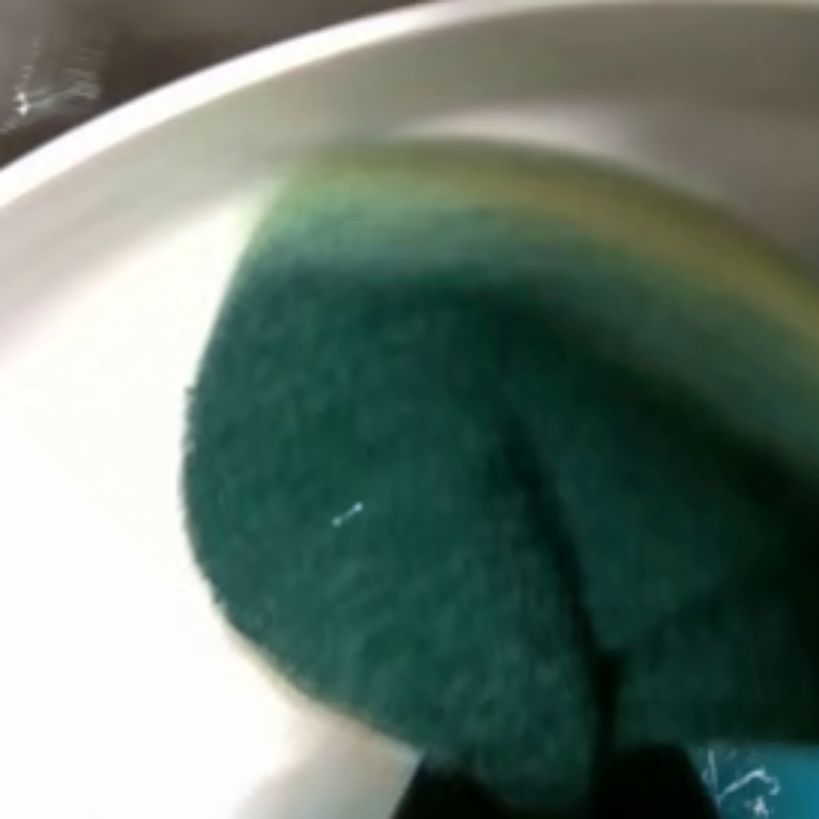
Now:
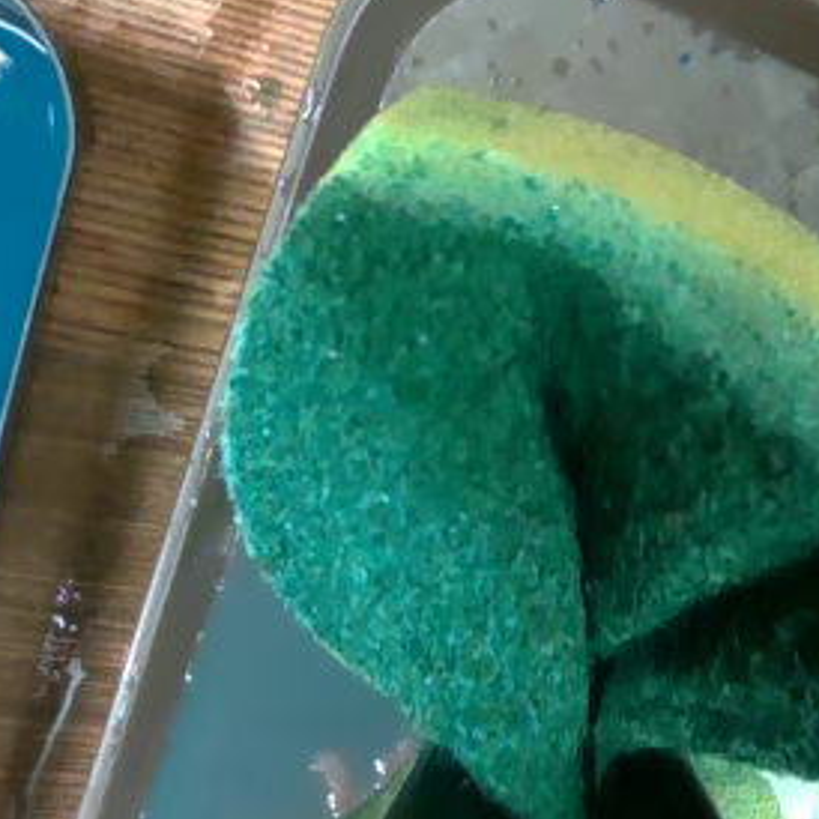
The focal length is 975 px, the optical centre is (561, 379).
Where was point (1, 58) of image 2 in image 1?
out of view
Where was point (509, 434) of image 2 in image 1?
moved
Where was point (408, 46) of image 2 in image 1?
out of view
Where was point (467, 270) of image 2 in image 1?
moved
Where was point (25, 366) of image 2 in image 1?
out of view
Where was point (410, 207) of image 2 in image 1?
moved
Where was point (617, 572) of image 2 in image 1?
moved
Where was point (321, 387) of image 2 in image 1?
moved
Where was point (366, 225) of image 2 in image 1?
moved
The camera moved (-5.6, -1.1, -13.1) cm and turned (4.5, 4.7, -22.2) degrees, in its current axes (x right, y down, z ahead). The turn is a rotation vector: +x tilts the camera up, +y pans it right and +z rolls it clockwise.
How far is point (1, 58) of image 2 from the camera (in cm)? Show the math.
Match in image 1: out of view, so can't triangulate
Depth by eye ≈ 16.9 cm
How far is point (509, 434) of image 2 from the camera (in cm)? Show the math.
Match in image 1: it moved, so can't triangulate
Depth by eye ≈ 7.4 cm
